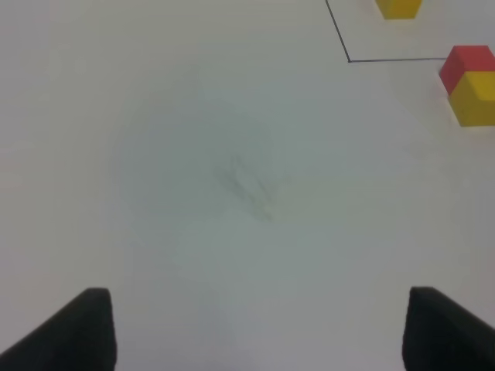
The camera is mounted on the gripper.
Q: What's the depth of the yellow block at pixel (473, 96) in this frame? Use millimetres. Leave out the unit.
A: 420
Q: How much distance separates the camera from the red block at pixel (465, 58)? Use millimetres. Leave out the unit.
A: 437
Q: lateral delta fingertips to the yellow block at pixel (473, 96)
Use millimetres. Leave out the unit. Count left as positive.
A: -195
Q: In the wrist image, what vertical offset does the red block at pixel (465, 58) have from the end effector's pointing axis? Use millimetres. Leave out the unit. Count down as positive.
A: -15
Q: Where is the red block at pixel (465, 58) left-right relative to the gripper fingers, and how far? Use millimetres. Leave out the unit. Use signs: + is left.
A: -196
